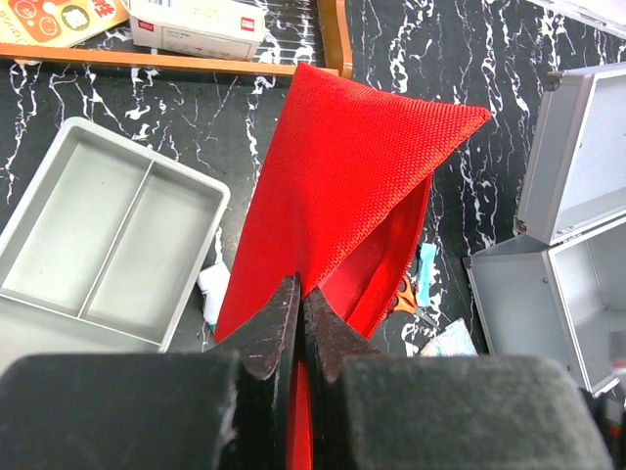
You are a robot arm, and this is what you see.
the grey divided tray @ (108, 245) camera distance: 13.1 inches
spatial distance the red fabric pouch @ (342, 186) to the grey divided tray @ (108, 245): 10.7 inches
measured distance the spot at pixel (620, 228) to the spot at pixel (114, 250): 25.1 inches
